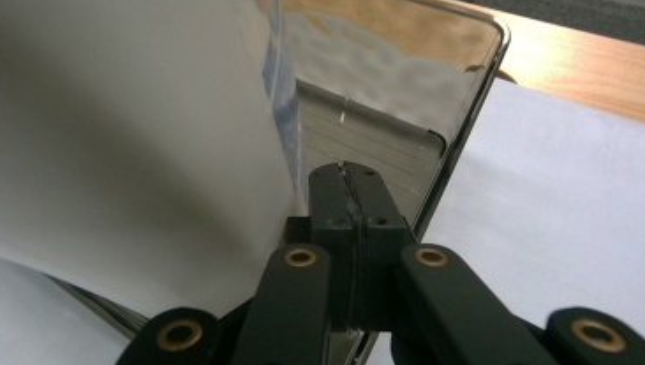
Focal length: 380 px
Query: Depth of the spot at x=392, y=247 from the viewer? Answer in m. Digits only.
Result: 0.080
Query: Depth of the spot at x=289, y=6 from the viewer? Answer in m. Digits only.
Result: 0.188
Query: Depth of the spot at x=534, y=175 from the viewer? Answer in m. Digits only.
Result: 0.197
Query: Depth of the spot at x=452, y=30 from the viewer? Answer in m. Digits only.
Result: 0.159
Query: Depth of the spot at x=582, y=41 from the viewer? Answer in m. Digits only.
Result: 0.270
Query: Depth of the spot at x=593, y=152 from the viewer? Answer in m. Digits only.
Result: 0.203
